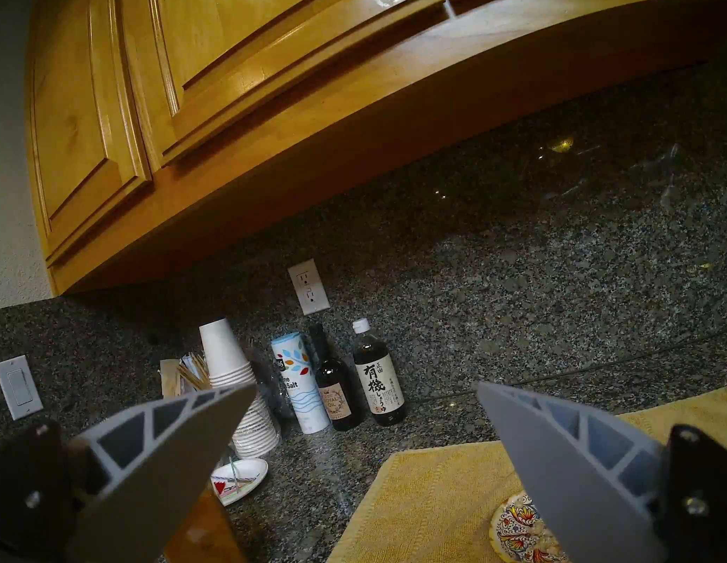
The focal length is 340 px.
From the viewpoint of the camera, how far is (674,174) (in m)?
0.47

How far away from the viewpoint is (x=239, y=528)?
0.43 meters

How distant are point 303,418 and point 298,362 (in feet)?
0.39

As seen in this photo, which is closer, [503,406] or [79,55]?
[503,406]

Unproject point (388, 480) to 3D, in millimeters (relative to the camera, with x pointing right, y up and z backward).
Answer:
(34, -273, -442)

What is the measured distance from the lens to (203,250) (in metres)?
0.76

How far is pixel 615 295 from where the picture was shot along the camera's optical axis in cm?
53.4

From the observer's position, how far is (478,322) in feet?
2.04

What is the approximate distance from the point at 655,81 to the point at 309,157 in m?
0.58

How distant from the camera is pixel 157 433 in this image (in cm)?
7.3

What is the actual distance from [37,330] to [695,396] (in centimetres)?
113.2

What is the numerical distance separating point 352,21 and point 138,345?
32.65 inches

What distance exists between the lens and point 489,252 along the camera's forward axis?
600mm

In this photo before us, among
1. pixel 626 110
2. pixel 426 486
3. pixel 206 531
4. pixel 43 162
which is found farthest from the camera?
pixel 43 162

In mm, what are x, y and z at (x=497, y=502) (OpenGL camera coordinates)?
(144, -235, -331)

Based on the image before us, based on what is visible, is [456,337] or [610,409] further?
[456,337]

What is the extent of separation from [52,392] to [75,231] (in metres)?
0.34

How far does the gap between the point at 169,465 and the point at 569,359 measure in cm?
65.7

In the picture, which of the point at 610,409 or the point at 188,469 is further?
the point at 610,409

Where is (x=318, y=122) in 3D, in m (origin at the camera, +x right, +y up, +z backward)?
(-0.052, 0.184, -0.386)

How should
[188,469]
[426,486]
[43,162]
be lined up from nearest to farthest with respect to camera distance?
[188,469] < [426,486] < [43,162]

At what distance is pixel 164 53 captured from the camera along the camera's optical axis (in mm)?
427

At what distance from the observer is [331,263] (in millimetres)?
711
